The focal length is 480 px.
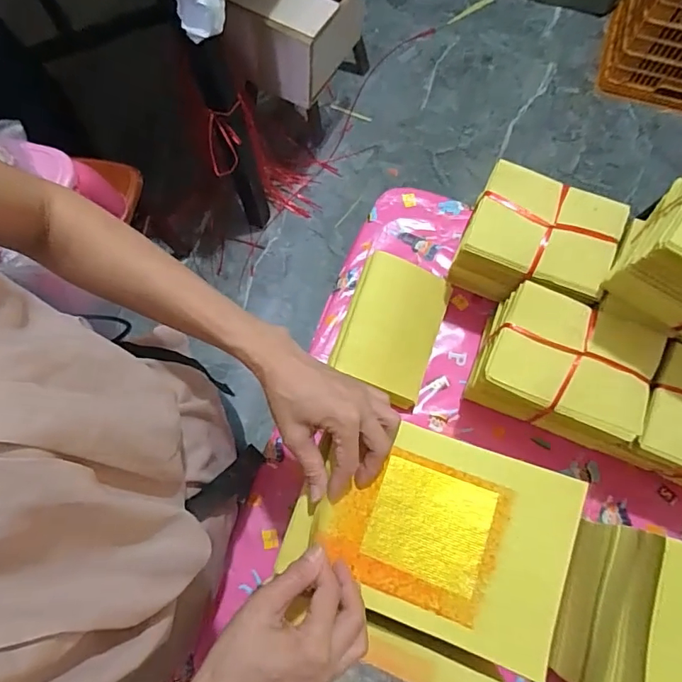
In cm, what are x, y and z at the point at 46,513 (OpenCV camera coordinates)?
(-13.2, 7.7, 21.5)

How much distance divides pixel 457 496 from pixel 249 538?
10.70 inches

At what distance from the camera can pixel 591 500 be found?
1.935 ft

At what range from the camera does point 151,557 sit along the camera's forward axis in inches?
11.51

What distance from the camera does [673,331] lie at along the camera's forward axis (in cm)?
50.0

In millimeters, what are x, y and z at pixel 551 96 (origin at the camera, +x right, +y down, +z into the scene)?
(700, -812, 1598)

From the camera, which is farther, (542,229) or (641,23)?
(641,23)

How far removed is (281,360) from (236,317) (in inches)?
2.02

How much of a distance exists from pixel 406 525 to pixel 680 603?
24.3 centimetres

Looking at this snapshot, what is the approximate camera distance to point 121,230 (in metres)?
0.383

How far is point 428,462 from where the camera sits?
17.42 inches

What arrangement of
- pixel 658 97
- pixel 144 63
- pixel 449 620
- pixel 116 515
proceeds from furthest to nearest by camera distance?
pixel 658 97, pixel 144 63, pixel 449 620, pixel 116 515

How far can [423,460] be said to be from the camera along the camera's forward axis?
1.454 ft

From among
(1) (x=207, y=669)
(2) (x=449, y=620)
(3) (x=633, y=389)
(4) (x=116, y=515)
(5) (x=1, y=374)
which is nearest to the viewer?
(5) (x=1, y=374)

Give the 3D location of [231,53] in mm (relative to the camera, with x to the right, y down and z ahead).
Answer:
(-287, -757, 1264)

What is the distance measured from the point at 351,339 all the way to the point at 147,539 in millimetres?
342

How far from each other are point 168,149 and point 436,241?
43.93 inches

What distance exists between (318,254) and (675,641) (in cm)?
123.3

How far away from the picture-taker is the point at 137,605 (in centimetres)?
27.3

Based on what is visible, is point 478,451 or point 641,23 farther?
point 641,23

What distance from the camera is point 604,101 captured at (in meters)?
1.569

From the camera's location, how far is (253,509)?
58.2cm

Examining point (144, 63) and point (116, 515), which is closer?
point (116, 515)
